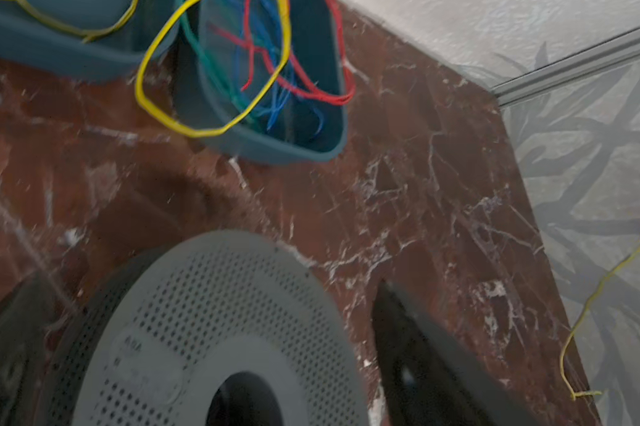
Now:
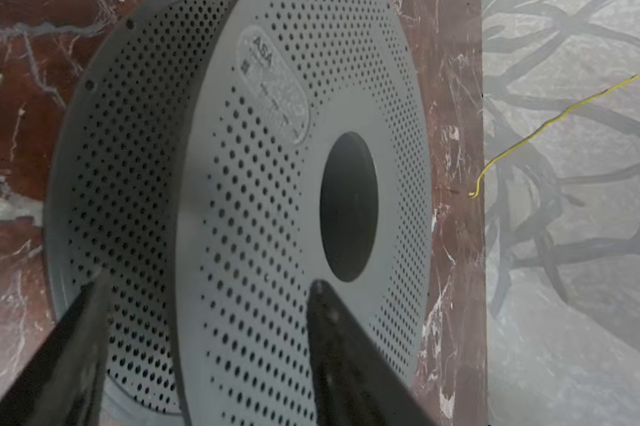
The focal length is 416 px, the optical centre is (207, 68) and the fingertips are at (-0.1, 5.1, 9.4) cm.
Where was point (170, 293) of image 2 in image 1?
out of view
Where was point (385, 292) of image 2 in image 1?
out of view
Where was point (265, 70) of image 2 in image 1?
[135, 357]
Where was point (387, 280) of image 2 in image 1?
out of view
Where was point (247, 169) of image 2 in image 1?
out of view
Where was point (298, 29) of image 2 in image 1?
[167, 315]
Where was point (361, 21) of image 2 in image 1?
[241, 277]
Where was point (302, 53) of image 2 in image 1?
[172, 331]
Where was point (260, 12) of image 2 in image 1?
[129, 319]
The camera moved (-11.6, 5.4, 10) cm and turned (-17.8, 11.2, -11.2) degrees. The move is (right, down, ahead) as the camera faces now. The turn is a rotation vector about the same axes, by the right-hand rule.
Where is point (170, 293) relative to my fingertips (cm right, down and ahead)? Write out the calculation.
Same point in image 1: out of view, so can't triangulate
Estimated depth ≈ 9.6 cm
Right of the camera ≈ -0.9 cm
Down from the camera ≈ 4.9 cm
From the fingertips = (right, down, depth) - fingertips = (-0.9, 4.9, 9.6) - (-0.1, 5.1, 9.4) = (-0.8, -0.2, 0.2) cm
Between the fingers? yes
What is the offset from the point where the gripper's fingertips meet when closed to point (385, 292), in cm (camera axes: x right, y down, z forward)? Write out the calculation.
Same point in image 1: out of view, so can't triangulate
Estimated depth ≈ 18.4 cm
Right of the camera ≈ 7.9 cm
Down from the camera ≈ 9.3 cm
From the fingertips = (right, down, depth) - fingertips = (7.9, 9.3, 18.4) - (-0.1, 5.1, 9.4) = (8.0, 4.2, 9.0) cm
Between the fingers? no
